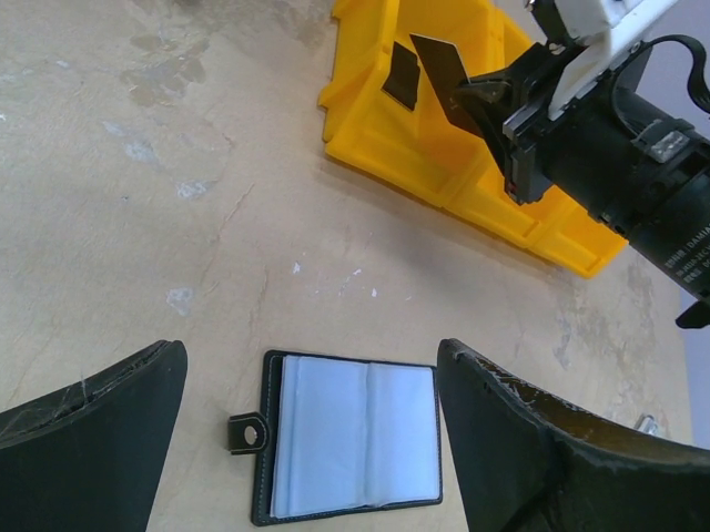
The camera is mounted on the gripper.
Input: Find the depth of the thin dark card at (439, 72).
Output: Depth: 13 in.
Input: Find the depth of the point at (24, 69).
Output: Depth: 10 in.
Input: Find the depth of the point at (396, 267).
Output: Depth: 15 in.
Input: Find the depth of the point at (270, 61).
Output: Depth: 14 in.
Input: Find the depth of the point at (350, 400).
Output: Depth: 13 in.
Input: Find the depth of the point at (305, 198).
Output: Depth: 14 in.
